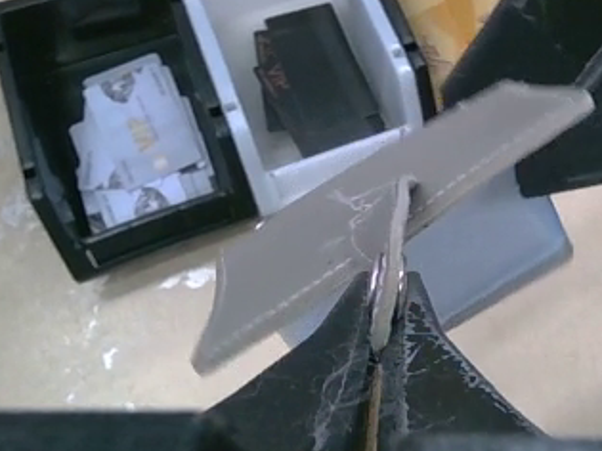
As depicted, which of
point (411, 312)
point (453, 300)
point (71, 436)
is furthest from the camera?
point (453, 300)

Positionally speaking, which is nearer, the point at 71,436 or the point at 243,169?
the point at 71,436

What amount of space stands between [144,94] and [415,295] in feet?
1.449

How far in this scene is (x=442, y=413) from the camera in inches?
3.26

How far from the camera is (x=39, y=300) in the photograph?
52.3 cm

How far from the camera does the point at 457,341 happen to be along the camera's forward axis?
0.495 metres

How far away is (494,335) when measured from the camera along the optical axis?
0.495m

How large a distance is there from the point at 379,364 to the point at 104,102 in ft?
1.531

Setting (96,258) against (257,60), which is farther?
(257,60)

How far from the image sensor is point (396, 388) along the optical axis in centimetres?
9.2

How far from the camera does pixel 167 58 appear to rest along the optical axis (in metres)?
0.557

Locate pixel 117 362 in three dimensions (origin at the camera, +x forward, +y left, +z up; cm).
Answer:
(50.8, 11.3, -8.6)

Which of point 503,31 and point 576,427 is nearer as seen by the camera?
point 503,31

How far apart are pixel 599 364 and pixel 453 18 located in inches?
10.64

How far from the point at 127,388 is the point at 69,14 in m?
0.250

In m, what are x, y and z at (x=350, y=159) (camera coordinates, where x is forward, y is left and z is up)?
(0.496, -0.034, 0.044)

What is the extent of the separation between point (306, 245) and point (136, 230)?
0.338 m

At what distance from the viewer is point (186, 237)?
499mm

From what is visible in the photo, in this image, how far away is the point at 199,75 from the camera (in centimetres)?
47.9

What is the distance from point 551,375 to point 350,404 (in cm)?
43.6

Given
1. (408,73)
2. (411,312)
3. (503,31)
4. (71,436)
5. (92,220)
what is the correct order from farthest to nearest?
(92,220)
(408,73)
(503,31)
(411,312)
(71,436)

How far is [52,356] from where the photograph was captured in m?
0.512

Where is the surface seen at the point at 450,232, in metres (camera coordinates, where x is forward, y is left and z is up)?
(0.238, -0.048, -0.002)
